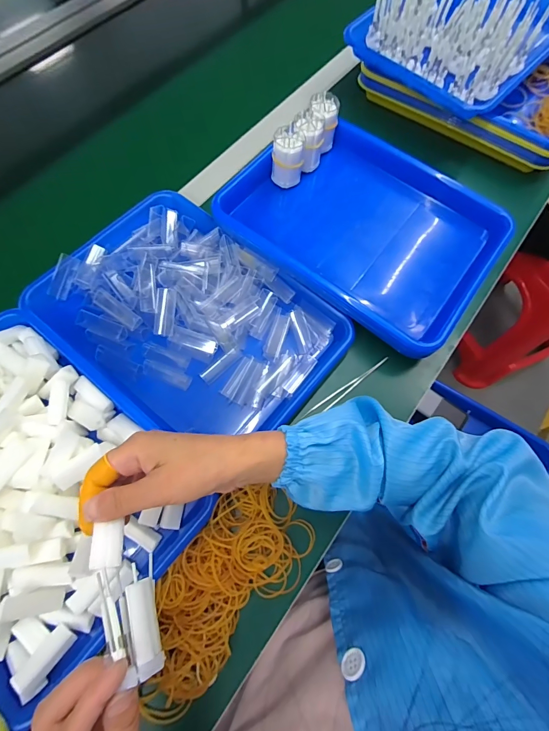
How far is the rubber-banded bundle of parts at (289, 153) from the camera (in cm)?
45.2
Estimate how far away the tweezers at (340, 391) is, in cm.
40.8
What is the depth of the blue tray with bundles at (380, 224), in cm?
46.7
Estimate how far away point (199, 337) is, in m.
0.39
